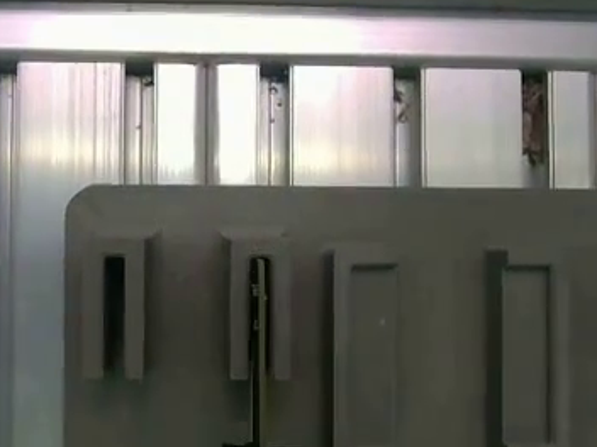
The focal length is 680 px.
Prompt: Distance of pixel <334, 7> relative to the ram seen at <256, 341>?
Response: about 4.1 inches

Prompt: Quick one: depth of the ram seen at <256, 341>?
Response: about 6.6 inches

Prompt: What is the direct line distance between pixel <468, 378> and pixel <326, 319>?
Response: about 1.8 inches

Prompt: Work out how far pixel <131, 190> is from the camera's viewpoint.
Response: about 7.3 inches

Prompt: How far away does pixel <100, 391> sit from the point where this was shot?
Response: about 7.2 inches

Prompt: Say the depth of pixel <468, 378>.
Response: about 7.8 inches

Prompt: Can you tell if pixel <334, 7> is more than 3 inches away from the camera? True or false?
Response: true

Prompt: Is distance camera to pixel <128, 422> smaller than 16 inches? True or false?
Response: true

